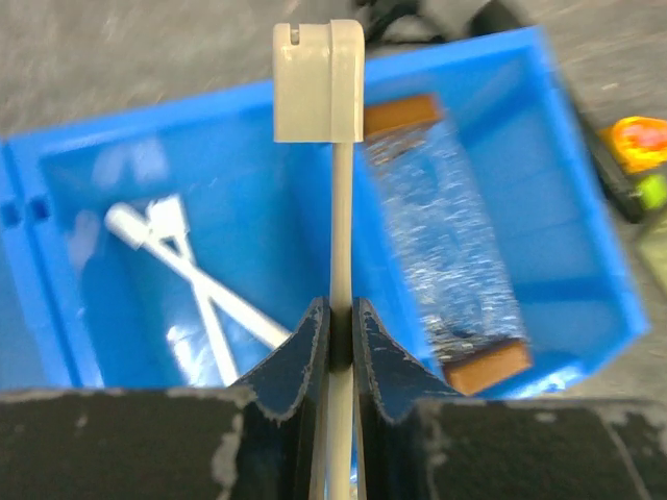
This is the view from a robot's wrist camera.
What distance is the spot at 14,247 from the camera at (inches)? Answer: 7.9 inches.
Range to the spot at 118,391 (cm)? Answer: 3.5 centimeters.
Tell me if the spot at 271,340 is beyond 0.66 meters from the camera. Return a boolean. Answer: False
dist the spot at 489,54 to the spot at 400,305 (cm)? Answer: 16.3 centimeters.
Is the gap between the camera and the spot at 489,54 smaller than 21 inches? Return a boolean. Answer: True
